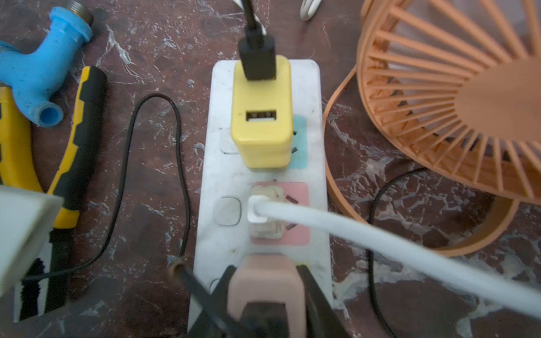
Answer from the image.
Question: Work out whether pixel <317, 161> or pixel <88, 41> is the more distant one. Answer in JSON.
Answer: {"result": "pixel <88, 41>"}

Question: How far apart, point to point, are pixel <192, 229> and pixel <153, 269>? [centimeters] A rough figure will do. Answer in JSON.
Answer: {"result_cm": 4}

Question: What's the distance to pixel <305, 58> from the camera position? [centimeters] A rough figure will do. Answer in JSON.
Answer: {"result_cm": 17}

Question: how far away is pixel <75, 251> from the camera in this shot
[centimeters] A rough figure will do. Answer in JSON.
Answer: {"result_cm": 14}

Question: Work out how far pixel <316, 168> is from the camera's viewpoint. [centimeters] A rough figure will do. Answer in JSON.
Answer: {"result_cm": 12}

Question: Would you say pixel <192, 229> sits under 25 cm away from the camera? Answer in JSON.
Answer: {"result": true}

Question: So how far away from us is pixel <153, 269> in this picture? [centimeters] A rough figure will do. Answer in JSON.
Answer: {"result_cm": 14}

